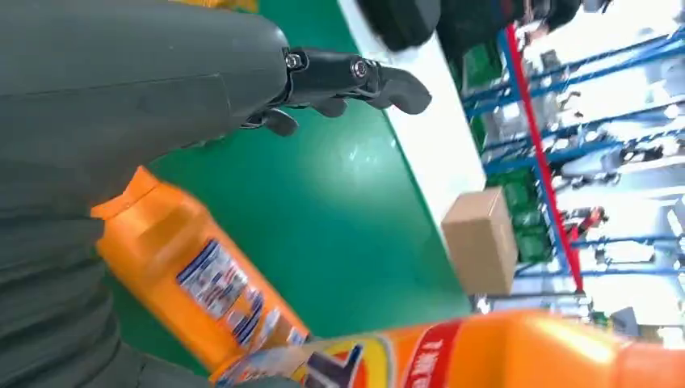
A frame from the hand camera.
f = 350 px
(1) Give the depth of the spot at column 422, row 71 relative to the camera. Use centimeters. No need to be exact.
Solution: 99 cm
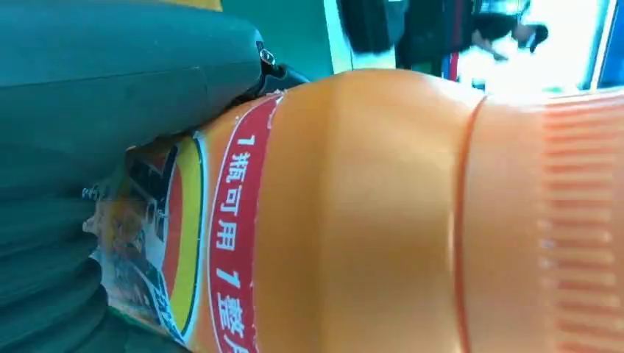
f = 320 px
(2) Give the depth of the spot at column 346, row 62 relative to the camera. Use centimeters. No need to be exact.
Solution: 83 cm
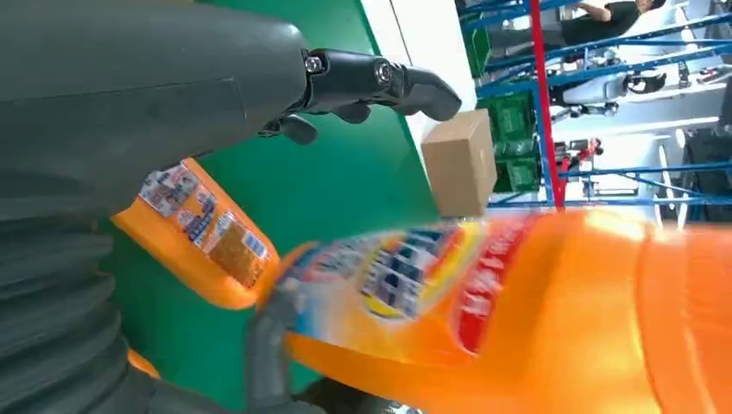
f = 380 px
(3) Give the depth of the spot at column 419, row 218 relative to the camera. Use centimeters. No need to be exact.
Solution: 87 cm
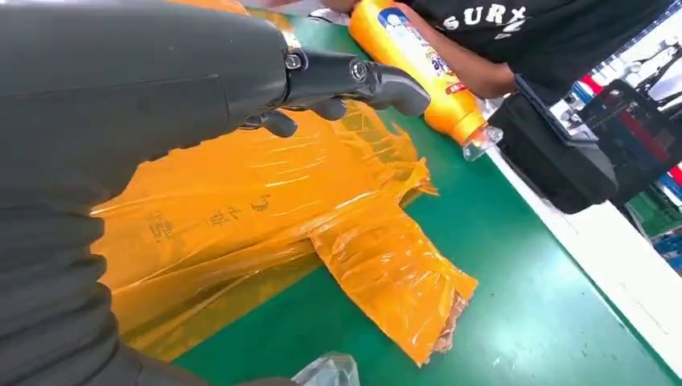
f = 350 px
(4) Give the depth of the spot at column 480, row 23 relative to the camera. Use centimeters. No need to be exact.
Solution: 66 cm
